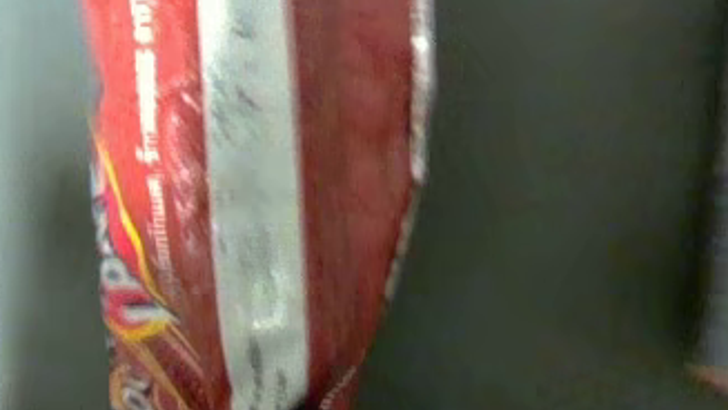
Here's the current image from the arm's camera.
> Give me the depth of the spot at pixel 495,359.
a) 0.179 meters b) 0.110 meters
b
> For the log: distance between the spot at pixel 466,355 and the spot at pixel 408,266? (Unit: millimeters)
16 millimeters
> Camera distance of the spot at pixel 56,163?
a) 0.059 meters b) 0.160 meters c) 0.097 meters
c
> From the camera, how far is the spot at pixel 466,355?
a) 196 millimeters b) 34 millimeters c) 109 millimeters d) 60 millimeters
c
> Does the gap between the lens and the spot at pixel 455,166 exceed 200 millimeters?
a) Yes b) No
b
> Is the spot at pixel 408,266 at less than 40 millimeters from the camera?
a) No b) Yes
a
